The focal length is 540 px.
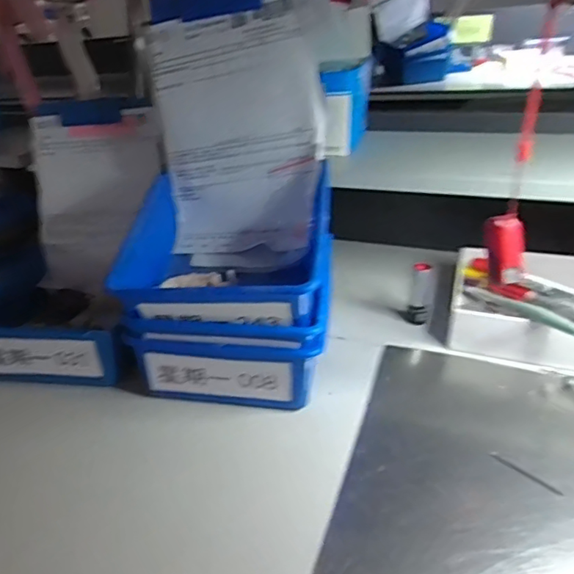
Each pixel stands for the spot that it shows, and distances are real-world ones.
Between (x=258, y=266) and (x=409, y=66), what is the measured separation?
1347mm

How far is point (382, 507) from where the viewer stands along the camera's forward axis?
1.170ft

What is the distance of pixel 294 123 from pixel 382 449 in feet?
0.858

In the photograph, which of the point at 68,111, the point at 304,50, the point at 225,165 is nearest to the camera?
the point at 304,50

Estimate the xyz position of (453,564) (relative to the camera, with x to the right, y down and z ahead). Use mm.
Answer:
(91, 157, 328)

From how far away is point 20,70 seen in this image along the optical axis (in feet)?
1.914

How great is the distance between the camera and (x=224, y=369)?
1.364 feet

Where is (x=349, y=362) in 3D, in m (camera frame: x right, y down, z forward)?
(0.051, 0.065, 0.491)

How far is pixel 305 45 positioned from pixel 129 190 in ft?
0.768

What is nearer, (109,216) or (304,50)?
(304,50)

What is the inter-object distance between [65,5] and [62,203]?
235 mm

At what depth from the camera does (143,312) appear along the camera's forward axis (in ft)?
1.282

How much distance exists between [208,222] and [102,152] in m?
0.155

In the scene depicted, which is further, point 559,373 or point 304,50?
point 559,373

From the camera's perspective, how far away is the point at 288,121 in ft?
1.482

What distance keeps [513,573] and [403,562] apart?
0.057m

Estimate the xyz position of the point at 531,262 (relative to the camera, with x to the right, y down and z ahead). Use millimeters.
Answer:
(232, -25, 586)

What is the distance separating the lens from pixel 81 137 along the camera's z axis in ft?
1.790

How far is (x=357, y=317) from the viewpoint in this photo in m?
0.545

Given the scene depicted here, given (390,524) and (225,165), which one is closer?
(390,524)

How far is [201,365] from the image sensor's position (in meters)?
0.414

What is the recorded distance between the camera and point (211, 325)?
1.292ft

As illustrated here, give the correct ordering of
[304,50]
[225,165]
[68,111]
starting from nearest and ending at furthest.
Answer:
[304,50]
[225,165]
[68,111]
